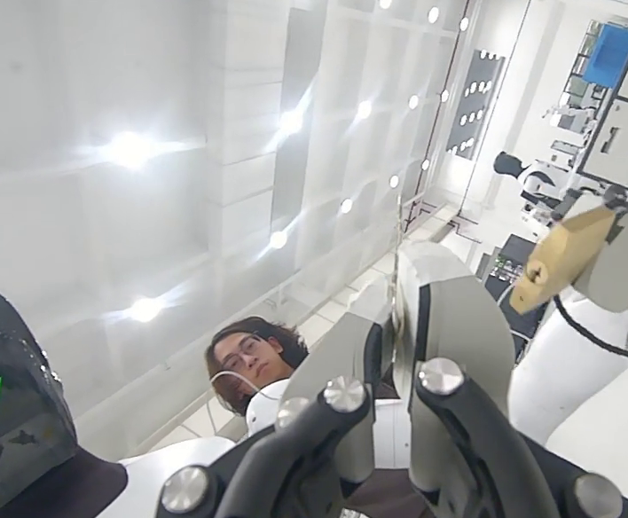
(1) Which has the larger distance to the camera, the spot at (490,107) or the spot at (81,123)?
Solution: the spot at (490,107)
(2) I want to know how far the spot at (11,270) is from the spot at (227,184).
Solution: 2.00 m
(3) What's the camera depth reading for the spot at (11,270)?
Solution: 3.48 m
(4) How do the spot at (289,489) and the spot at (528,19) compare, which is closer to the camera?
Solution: the spot at (289,489)
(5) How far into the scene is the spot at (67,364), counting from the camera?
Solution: 4.09 m
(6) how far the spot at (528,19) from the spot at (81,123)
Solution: 6.99 m
